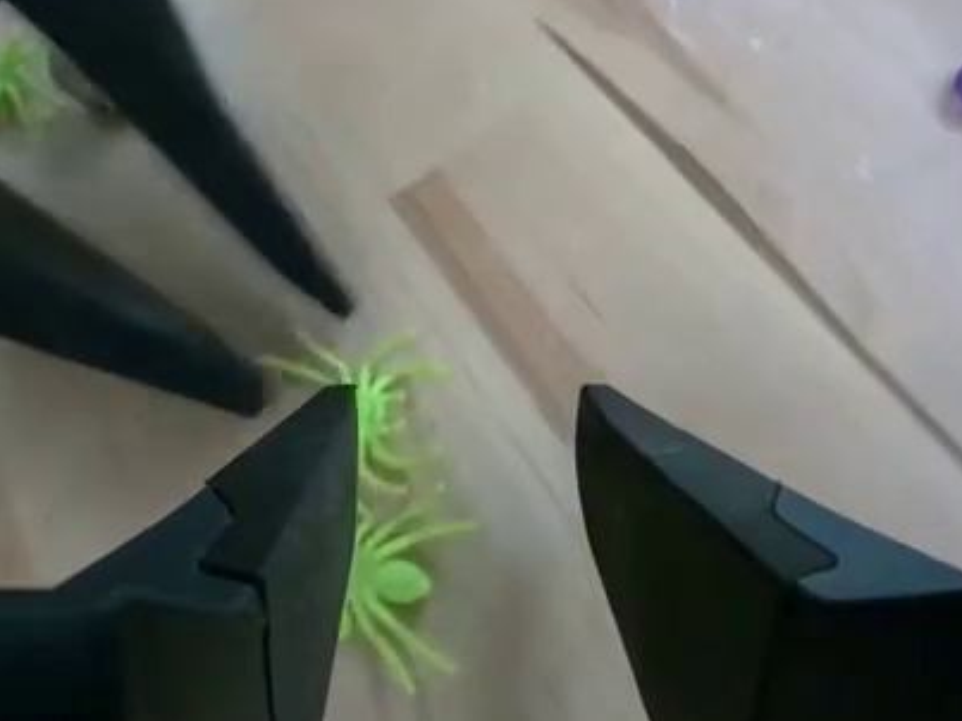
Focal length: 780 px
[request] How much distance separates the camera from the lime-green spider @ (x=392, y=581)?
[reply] 118 mm
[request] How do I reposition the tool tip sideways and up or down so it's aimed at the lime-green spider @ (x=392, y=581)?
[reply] left 13 mm; down 26 mm
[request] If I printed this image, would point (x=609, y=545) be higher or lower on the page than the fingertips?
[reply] lower
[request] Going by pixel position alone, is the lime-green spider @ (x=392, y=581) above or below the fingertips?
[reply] below
